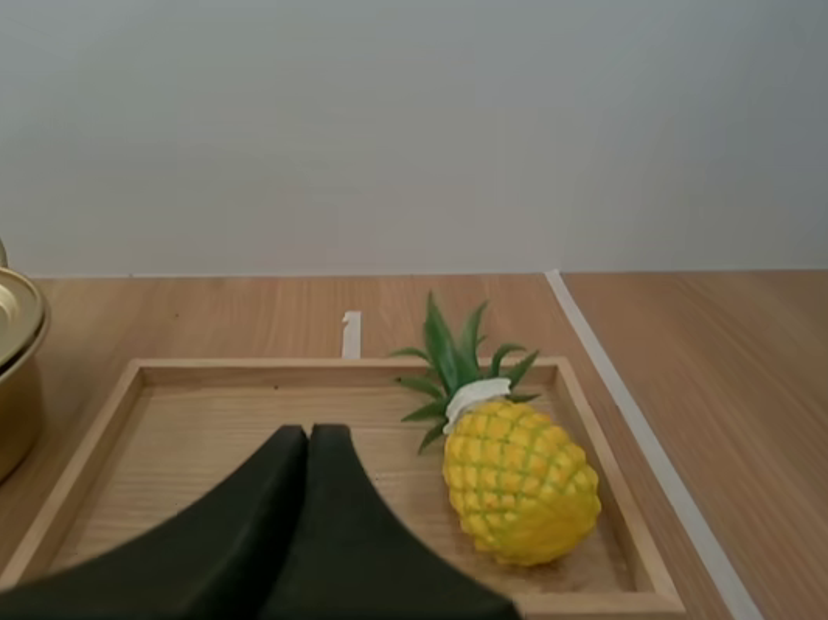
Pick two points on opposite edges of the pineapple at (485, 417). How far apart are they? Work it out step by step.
Actual span: about 13.2 cm
Edge pixels: (429, 301), (554, 558)
Span in pixels = sqrt((554 - 429)^2 + (558 - 301)^2) = 286 px
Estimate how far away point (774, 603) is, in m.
0.249
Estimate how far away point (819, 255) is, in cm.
50.9
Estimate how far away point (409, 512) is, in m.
0.281
